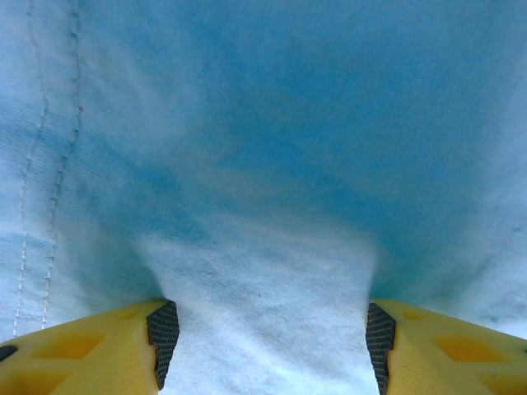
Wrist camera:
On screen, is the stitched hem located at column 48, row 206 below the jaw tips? No
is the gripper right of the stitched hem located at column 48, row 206 Yes
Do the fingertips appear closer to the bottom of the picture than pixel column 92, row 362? No
